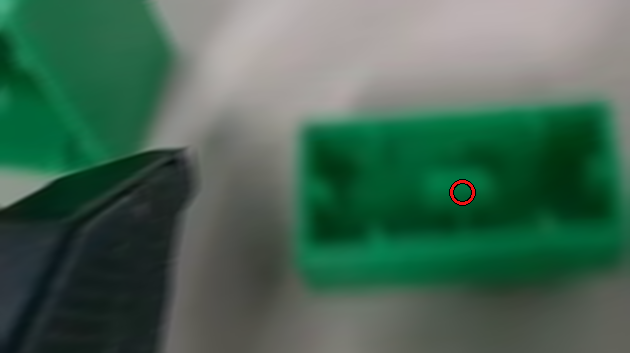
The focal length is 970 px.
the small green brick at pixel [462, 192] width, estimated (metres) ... 0.018
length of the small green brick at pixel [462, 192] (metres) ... 0.033
